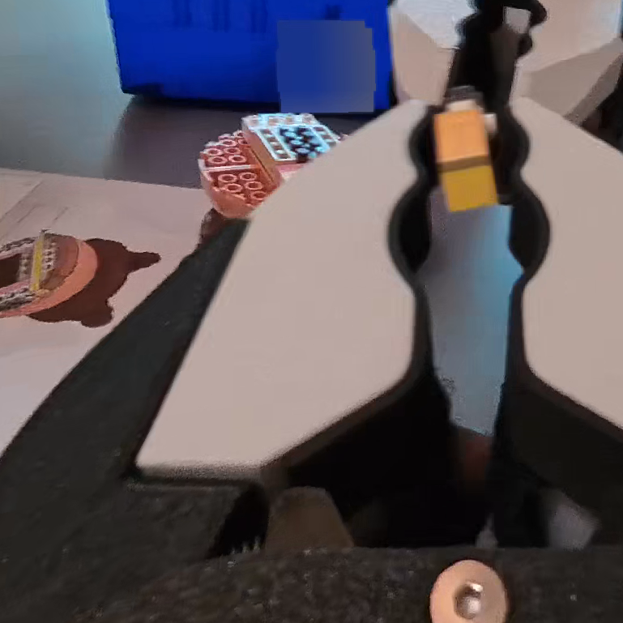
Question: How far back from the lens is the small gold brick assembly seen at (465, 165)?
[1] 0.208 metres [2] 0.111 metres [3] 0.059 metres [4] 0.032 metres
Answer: [2] 0.111 metres

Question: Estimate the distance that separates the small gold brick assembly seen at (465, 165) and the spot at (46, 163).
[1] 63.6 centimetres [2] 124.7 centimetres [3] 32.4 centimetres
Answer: [3] 32.4 centimetres

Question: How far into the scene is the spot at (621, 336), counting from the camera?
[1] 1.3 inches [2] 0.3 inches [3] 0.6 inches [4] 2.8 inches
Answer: [4] 2.8 inches

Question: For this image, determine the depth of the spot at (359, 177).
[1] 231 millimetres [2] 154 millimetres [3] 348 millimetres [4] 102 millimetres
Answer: [4] 102 millimetres

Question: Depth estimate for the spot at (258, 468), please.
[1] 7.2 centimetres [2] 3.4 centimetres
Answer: [1] 7.2 centimetres

